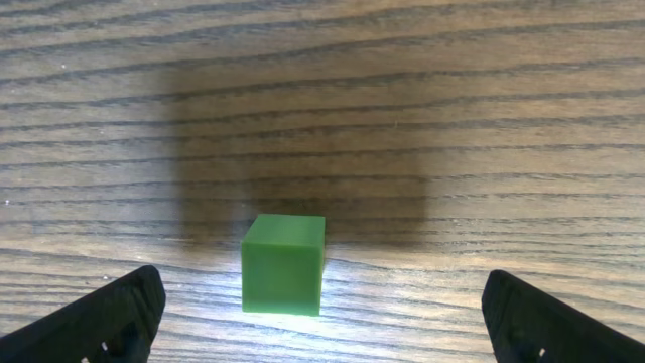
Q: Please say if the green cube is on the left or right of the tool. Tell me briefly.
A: Confirmed: left.
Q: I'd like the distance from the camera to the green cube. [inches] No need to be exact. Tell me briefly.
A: It's about 4 in away.
